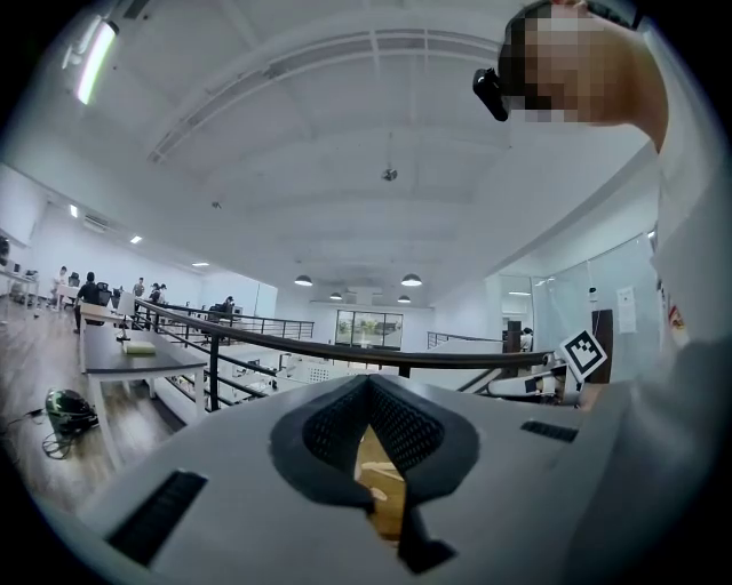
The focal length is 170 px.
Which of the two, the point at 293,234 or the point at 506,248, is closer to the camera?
the point at 506,248

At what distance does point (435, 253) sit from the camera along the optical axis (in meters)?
5.11

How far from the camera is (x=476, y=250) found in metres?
3.04

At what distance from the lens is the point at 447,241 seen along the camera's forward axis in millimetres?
4475

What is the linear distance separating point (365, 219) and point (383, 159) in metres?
1.73

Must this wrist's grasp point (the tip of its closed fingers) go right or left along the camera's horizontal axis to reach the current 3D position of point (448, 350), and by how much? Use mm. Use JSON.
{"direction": "right", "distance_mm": 1147}

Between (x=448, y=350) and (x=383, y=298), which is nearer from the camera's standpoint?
(x=448, y=350)

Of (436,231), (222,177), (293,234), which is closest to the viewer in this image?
(222,177)

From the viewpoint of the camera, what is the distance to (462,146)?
6.119 feet

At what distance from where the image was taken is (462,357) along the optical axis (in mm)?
806

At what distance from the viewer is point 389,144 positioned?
6.754 ft

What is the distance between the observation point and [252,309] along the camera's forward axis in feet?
17.35

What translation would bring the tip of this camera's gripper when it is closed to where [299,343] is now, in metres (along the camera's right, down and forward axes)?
(-0.397, 0.253, 0.853)

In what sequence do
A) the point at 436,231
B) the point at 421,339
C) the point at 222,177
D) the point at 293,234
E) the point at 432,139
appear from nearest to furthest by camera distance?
the point at 432,139
the point at 222,177
the point at 436,231
the point at 293,234
the point at 421,339

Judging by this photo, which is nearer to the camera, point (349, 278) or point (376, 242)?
point (376, 242)

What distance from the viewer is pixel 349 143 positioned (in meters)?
2.08

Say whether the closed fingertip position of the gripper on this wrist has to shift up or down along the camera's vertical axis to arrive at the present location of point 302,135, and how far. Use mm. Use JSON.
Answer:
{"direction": "up", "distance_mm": 2321}

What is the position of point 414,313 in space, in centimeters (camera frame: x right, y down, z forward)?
(204.5, 91.4, 694.6)

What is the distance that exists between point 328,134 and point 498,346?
389.0 centimetres

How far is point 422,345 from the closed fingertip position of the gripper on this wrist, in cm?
725.2

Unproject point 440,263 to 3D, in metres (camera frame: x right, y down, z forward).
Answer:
(2.605, -0.971, 5.619)

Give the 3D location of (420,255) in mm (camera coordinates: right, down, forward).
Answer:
(1767, -1160, 5322)

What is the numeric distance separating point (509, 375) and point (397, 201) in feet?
11.84

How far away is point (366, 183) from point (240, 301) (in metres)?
5.55

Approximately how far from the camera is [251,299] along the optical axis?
5.37 metres

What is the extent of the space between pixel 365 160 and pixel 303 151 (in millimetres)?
993

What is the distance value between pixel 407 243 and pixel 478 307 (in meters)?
2.56
